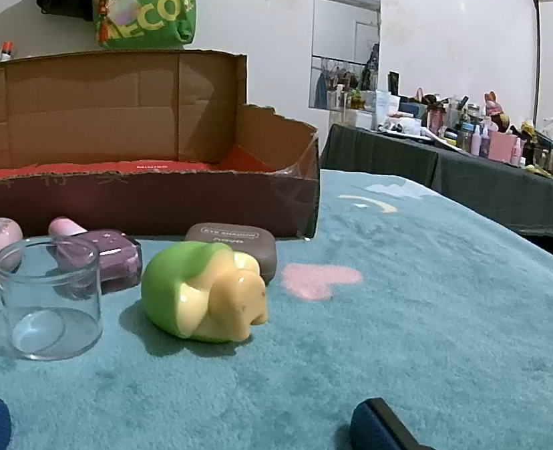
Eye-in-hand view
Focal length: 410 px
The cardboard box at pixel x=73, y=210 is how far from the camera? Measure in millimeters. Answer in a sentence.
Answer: The range from the camera to the cardboard box at pixel x=73, y=210 is 221 millimeters.
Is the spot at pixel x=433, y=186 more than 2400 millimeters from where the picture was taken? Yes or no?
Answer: No
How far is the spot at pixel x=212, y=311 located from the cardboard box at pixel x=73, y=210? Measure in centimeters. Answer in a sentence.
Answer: The cardboard box at pixel x=73, y=210 lies at a distance from the spot at pixel x=212, y=311 of about 13.4 centimeters.
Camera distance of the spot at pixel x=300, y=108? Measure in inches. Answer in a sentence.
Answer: Seen from the camera, the spot at pixel x=300, y=108 lies at a depth of 60.3 inches.
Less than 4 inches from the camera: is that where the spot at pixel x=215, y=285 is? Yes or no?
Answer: No
